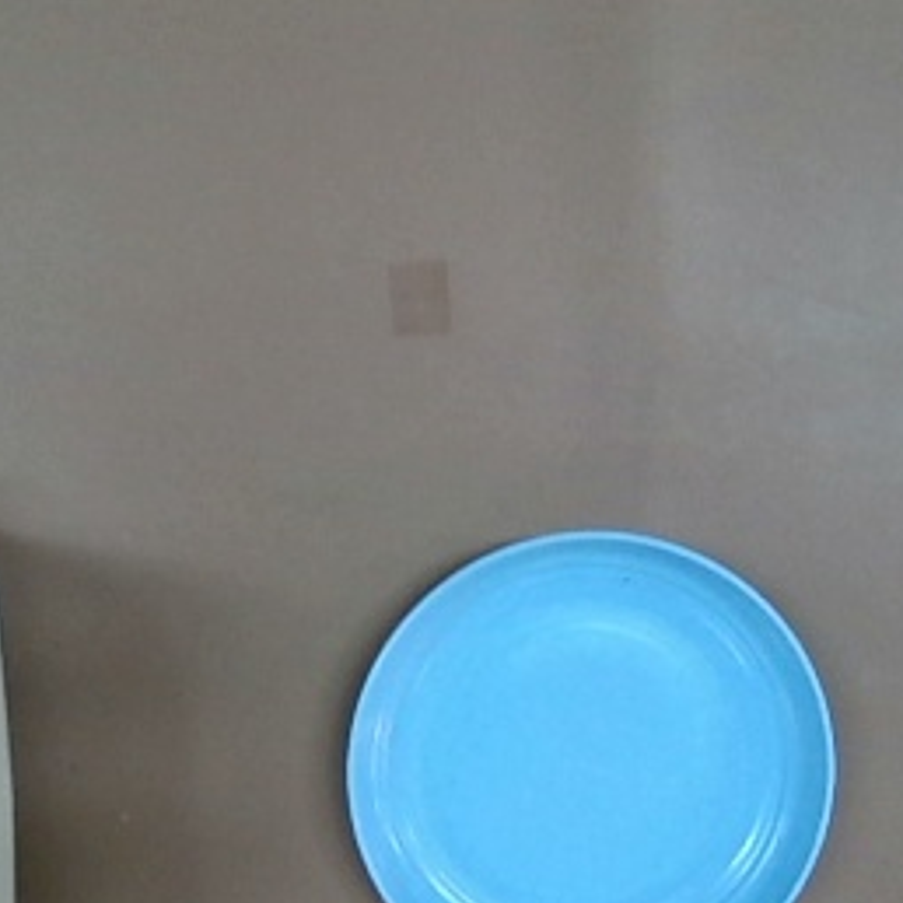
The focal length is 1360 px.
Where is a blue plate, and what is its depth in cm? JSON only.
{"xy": [589, 768], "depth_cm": 56.5}
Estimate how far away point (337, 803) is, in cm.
57.6
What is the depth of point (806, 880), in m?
0.577
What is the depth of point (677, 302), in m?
0.555
